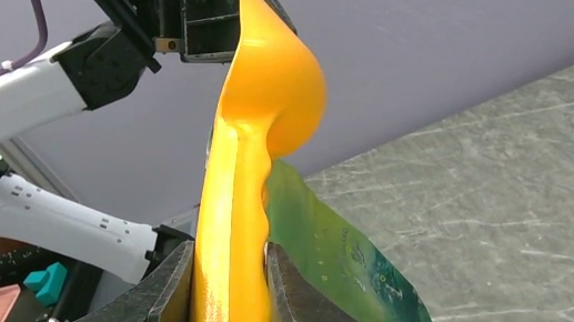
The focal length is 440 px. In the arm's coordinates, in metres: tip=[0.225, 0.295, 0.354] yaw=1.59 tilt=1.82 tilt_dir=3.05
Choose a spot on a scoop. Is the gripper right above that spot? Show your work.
Scoop: at (273, 99)
Going straight down, the gripper lands at: (232, 254)
Gap right in the picture ≈ 0.028 m
Gap up in the picture ≈ 0.058 m
Picture right, in the arm's axes = (cos(yaw), sin(yaw)) = (cos(1.59), sin(1.59)) = (-0.019, 1.000)
Picture up, in the arm's axes = (-sin(yaw), cos(yaw)) = (-1.000, -0.019)
Move = gap right × picture right + gap up × picture up = 0.028 × (-0.019, 1.000) + 0.058 × (-1.000, -0.019) = (-0.059, 0.027) m
Target = tip + move = (0.225, 0.295) + (-0.059, 0.027) = (0.166, 0.322) m
Length of the move = √((-0.059)² + 0.027²) = 0.065 m
Lined up (within 0.02 m)? 0.065 ≥ 0.02, so no
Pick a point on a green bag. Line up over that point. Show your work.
Green bag: at (332, 254)
Going straight down, the gripper lands at: (232, 254)
Gap right in the picture ≈ 0.007 m
Gap up in the picture ≈ 0.149 m
Picture right, in the arm's axes = (cos(yaw), sin(yaw)) = (cos(1.59), sin(1.59)) = (-0.019, 1.000)
Picture up, in the arm's axes = (-sin(yaw), cos(yaw)) = (-1.000, -0.019)
Move = gap right × picture right + gap up × picture up = 0.007 × (-0.019, 1.000) + 0.149 × (-1.000, -0.019) = (-0.149, 0.004) m
Target = tip + move = (0.225, 0.295) + (-0.149, 0.004) = (0.076, 0.299) m
Length of the move = √((-0.149)² + 0.004²) = 0.149 m
Lined up already (within 0.02 m)? 0.149 ≥ 0.02, so no
